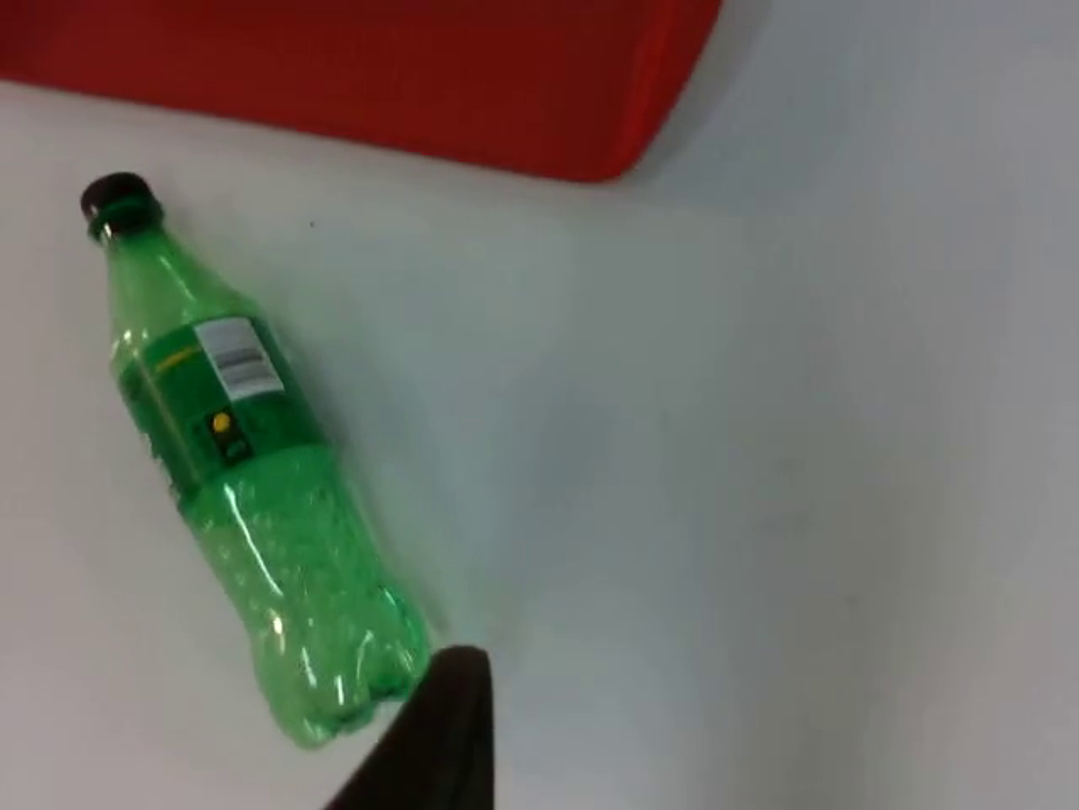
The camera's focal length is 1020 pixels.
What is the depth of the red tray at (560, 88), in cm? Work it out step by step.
Physical size ≈ 28.1 cm
Edge pixels: (75, 90), (678, 90)
Size in the image = 678 - 75 = 603 px
Depth = focal length * physical size / size in the image = 1020 * 28.1 / 603 = 47.5 cm
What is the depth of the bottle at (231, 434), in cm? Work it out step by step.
Physical size ≈ 24.9 cm
Edge pixels: (103, 178), (372, 715)
Size in the image = sqrt((372 - 103)^2 + (715 - 178)^2) = 601 px
Depth = focal length * physical size / size in the image = 1020 * 24.9 / 601 = 42.3 cm
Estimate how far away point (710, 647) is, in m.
0.41
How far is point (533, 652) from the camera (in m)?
0.41
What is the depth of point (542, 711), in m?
0.40
